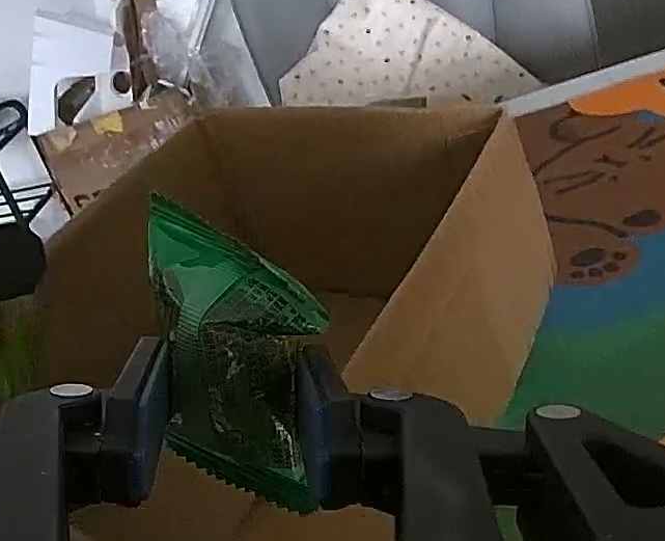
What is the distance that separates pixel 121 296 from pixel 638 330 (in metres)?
0.219

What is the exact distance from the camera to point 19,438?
0.269 ft

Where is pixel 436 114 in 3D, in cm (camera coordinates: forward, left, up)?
(28.8, -4.0, 5.8)

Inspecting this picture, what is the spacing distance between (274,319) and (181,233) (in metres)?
0.026

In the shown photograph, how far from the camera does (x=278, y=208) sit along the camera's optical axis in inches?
14.21

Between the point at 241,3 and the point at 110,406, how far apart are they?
93.4 cm

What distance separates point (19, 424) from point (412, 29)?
0.963 meters

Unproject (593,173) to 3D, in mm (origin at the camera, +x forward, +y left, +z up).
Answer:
(408, -145, 50)

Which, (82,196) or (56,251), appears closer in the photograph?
(56,251)

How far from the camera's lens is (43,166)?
6.360ft

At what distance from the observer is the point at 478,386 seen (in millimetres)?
249

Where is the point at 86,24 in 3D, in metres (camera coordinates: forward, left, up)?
(1.627, 0.552, 0.552)

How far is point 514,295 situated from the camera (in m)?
0.271

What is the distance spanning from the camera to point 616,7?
1922 mm

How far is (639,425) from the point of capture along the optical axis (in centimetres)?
26.9

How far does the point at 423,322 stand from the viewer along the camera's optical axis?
0.710 ft

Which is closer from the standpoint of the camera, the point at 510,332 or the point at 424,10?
the point at 510,332

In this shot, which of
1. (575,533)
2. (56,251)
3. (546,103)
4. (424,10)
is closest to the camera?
(575,533)

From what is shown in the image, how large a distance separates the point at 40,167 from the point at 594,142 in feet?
5.800

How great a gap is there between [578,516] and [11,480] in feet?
0.187

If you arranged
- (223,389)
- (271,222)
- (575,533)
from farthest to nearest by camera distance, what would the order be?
(271,222) → (223,389) → (575,533)

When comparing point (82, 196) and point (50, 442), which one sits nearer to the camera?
point (50, 442)

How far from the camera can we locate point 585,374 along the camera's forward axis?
298 millimetres
